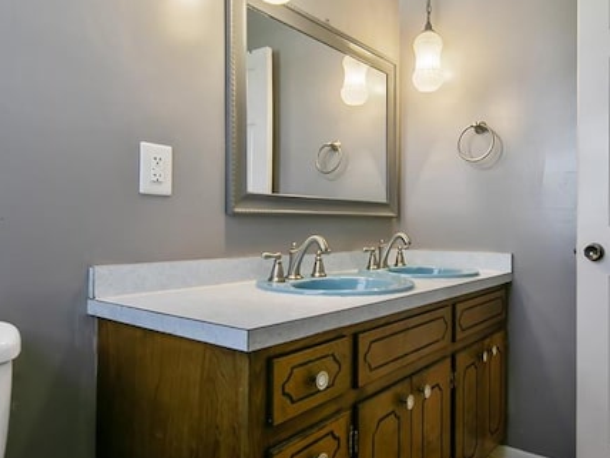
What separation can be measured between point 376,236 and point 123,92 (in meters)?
1.17

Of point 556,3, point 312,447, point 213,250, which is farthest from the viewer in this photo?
point 556,3

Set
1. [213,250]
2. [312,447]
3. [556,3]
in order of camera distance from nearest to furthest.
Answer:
[312,447] < [213,250] < [556,3]

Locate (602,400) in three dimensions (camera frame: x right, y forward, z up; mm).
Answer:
(1011, 1441, -583)

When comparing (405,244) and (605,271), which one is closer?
(605,271)

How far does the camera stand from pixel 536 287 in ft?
5.47

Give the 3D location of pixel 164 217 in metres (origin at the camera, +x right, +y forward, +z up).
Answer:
(-0.37, 1.25, 0.03)

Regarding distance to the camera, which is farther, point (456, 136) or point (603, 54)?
point (456, 136)

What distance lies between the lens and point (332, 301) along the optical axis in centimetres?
105

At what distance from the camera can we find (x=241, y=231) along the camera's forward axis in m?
1.43

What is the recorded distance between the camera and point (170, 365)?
0.95 m

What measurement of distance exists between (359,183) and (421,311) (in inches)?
30.3

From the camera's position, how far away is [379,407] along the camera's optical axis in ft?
3.54

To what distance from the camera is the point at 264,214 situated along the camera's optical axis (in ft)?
4.85

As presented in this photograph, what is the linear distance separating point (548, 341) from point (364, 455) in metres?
1.01

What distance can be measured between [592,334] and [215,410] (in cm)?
130

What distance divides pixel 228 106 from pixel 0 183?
608mm

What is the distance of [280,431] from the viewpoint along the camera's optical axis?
0.85 m

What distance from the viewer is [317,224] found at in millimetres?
1702

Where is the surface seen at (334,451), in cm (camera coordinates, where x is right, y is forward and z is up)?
(6, 96, -47)

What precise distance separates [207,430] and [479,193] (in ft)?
4.63

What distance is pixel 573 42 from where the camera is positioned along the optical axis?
1596 mm

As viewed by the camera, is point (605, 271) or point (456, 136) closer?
point (605, 271)
